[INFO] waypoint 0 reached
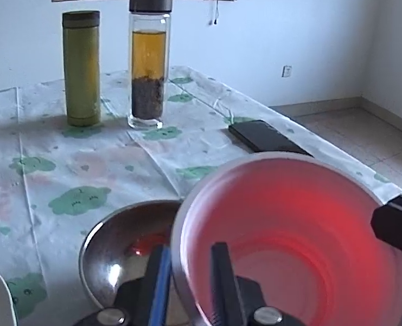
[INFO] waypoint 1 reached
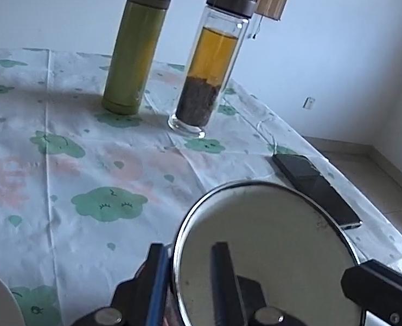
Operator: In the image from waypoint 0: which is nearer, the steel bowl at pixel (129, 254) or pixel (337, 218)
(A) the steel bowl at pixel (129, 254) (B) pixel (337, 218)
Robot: (B) pixel (337, 218)
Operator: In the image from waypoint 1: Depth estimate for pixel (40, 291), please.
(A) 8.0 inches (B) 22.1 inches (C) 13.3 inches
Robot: (A) 8.0 inches
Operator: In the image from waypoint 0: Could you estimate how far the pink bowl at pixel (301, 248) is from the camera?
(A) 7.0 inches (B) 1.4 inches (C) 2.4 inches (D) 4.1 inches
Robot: (A) 7.0 inches
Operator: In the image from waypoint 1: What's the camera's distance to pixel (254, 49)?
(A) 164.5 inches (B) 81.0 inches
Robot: (B) 81.0 inches
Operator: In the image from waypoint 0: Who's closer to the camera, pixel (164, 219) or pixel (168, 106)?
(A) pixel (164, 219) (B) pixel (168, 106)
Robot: (A) pixel (164, 219)
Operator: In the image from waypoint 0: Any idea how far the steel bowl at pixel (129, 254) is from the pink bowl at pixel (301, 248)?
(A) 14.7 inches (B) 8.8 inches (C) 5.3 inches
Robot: (C) 5.3 inches
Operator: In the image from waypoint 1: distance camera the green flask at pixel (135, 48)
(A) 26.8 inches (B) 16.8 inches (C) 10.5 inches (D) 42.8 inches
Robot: (B) 16.8 inches
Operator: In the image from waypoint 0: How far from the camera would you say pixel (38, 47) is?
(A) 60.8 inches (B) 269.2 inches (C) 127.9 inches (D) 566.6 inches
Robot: (A) 60.8 inches
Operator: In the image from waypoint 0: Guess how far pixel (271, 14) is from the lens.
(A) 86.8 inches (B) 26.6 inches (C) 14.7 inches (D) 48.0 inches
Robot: (A) 86.8 inches
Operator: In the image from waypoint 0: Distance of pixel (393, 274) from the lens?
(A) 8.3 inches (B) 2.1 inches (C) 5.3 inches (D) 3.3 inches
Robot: (C) 5.3 inches
